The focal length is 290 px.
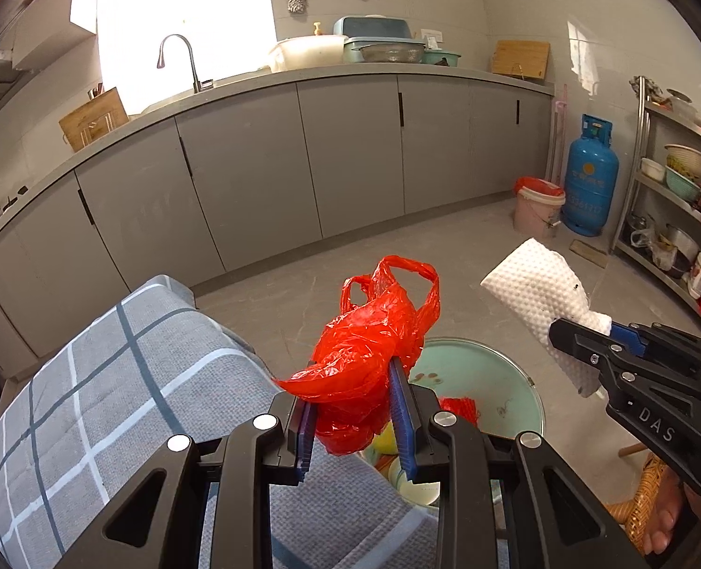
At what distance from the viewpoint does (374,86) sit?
2.990ft

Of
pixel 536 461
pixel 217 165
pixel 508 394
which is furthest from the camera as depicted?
pixel 217 165

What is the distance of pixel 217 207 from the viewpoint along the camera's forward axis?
0.94m

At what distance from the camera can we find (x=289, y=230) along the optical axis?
3.691ft

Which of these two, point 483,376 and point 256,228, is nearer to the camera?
point 483,376

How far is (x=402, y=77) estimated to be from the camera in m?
0.92

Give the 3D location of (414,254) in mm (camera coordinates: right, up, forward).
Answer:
(270, 126, 1198)

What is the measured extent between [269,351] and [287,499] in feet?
2.56

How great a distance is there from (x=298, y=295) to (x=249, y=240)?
287 millimetres

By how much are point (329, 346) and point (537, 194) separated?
131.7cm

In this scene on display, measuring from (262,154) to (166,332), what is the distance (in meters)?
0.83

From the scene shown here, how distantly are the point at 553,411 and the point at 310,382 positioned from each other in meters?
0.82

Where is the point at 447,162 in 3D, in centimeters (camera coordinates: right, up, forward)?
(46.2, 58.7, 124.0)

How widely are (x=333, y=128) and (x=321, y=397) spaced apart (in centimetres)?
106.4

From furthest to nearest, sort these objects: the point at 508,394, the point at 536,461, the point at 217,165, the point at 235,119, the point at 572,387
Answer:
the point at 217,165 → the point at 235,119 → the point at 572,387 → the point at 508,394 → the point at 536,461

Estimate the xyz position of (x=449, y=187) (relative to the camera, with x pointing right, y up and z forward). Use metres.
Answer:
(0.494, 0.485, 1.331)

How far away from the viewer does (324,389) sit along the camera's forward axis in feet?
0.28

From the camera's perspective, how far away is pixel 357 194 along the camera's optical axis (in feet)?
3.79

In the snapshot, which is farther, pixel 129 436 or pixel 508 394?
pixel 508 394

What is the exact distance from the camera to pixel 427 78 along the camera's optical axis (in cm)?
95.7

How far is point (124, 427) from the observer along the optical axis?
0.18 metres

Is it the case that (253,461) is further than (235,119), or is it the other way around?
(235,119)

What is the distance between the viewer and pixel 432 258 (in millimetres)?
1166
